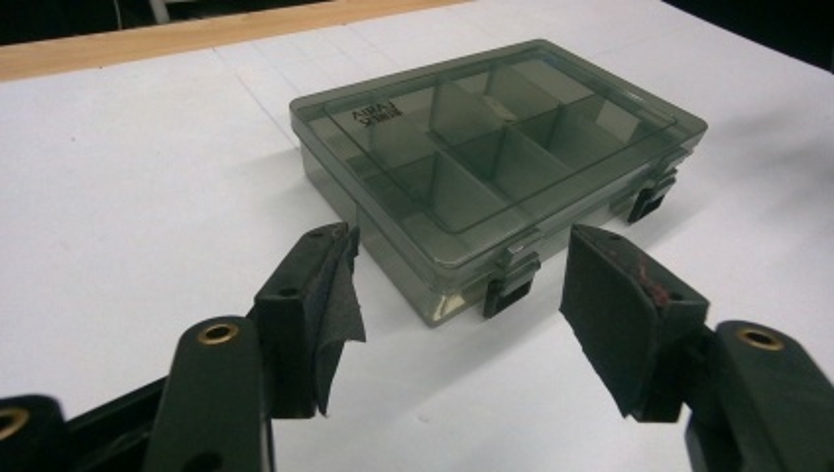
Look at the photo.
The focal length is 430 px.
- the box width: 8.2 inches.
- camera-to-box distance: 9.1 inches.
